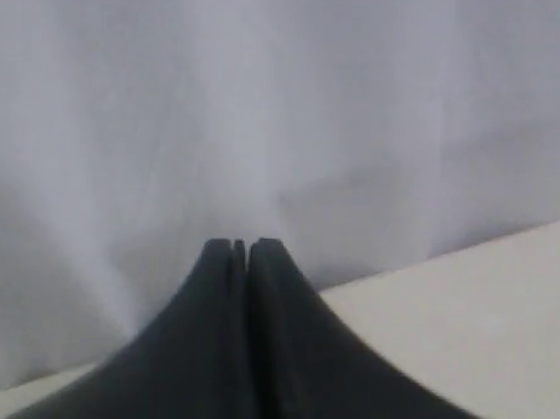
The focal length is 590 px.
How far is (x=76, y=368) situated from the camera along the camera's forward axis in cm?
61.6

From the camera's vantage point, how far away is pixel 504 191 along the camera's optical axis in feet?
2.172

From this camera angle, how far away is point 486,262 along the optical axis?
25.99 inches

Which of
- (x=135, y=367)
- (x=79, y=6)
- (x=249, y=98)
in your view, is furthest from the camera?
(x=249, y=98)

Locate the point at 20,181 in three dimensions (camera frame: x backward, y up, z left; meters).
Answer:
(-0.502, 0.024, 0.222)

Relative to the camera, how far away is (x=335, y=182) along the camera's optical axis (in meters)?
0.600

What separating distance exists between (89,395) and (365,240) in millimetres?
595

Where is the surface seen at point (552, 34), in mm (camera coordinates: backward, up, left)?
(-576, 168, -260)

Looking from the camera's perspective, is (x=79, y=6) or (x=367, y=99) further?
(x=367, y=99)

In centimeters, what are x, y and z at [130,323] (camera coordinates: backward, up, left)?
(-61.8, -11.6, 15.3)

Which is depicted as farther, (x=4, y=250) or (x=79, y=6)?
(x=4, y=250)

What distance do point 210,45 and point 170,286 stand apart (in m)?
0.250

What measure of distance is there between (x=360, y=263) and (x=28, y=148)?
0.360 meters

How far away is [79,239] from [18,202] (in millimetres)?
64

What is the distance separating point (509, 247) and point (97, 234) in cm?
43.6

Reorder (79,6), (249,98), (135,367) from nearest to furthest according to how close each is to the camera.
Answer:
(135,367), (79,6), (249,98)

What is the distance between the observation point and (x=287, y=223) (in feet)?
1.998

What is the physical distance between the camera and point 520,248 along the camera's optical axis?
0.668 meters

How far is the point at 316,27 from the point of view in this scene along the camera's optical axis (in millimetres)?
514

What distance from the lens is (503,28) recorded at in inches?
22.05

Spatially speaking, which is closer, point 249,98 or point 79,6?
point 79,6

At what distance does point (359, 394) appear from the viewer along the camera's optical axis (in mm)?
68
